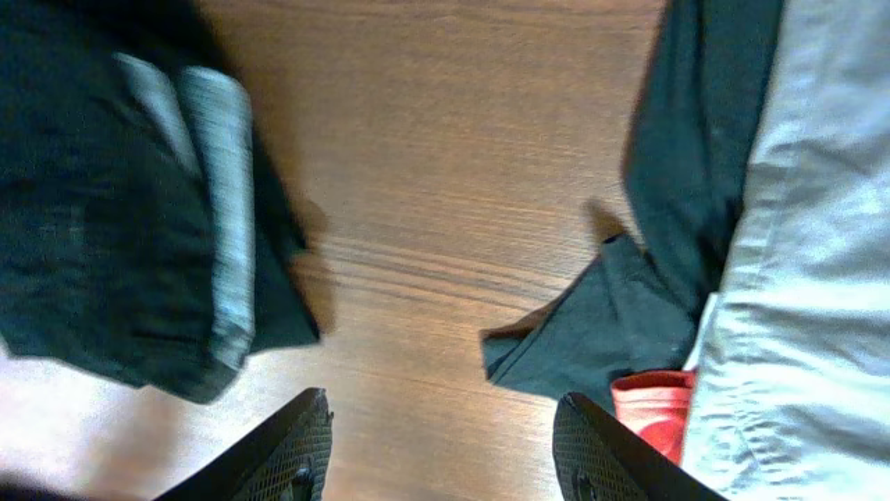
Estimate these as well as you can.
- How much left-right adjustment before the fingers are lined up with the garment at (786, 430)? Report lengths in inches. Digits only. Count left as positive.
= -7.7
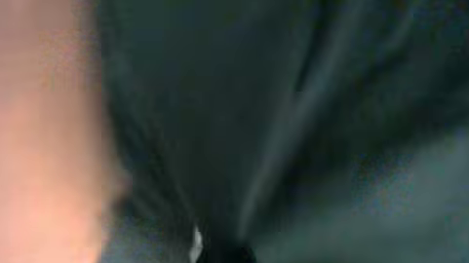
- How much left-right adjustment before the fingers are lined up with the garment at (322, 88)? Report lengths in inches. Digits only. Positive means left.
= -2.6
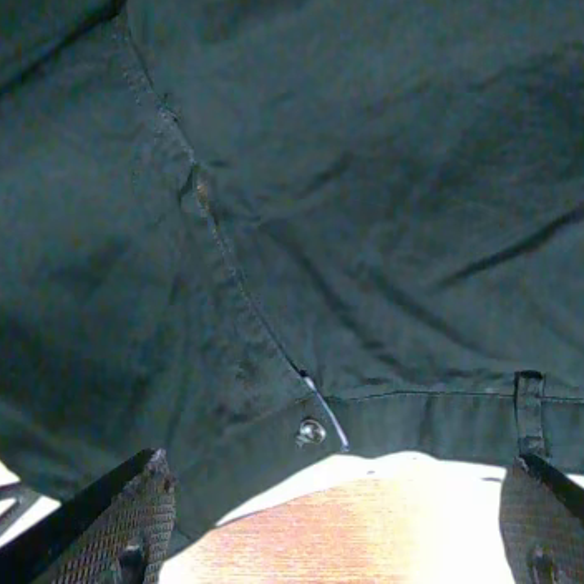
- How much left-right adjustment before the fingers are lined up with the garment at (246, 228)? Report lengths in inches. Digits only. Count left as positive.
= 2.0
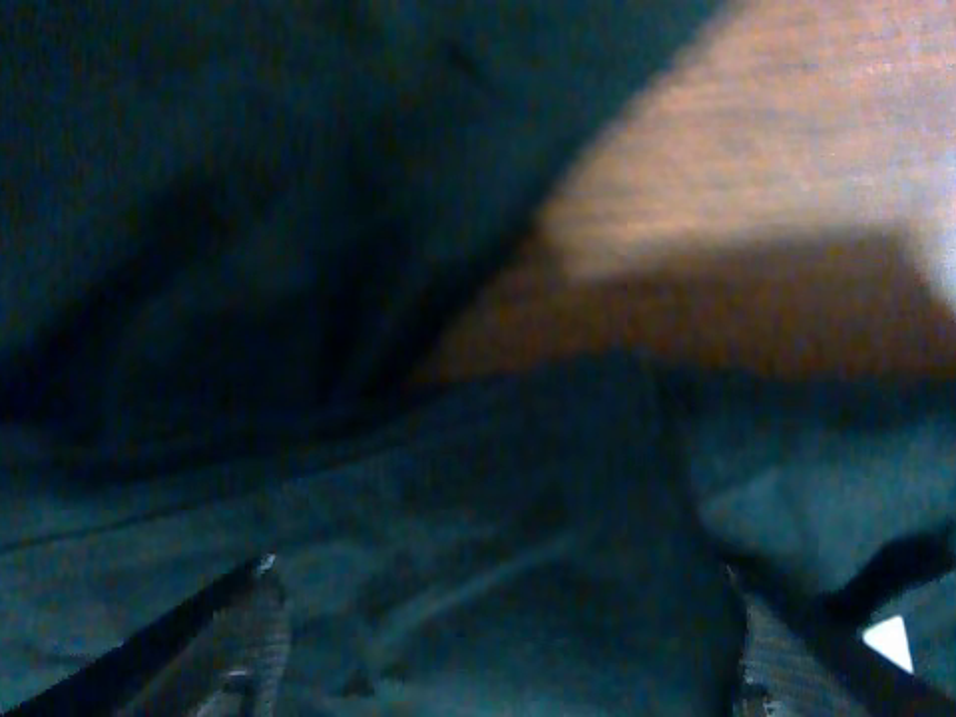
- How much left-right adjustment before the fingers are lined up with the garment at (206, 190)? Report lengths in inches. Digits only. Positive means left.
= 2.3
